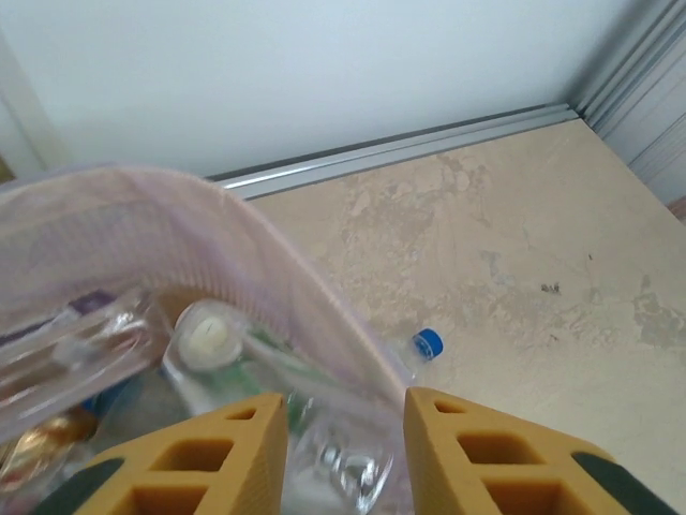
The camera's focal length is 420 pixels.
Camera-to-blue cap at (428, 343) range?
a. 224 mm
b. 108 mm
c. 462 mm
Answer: c.
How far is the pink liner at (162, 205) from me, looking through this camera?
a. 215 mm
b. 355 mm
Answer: a.
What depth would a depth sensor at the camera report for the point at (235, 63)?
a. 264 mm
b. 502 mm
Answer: b.
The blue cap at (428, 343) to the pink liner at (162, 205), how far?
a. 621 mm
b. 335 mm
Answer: b.
